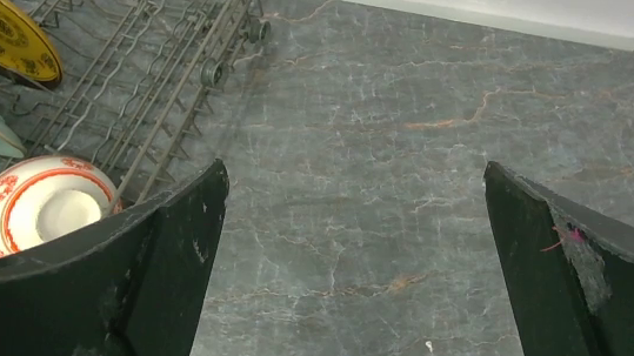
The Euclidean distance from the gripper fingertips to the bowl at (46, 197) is 33.6 centimeters.
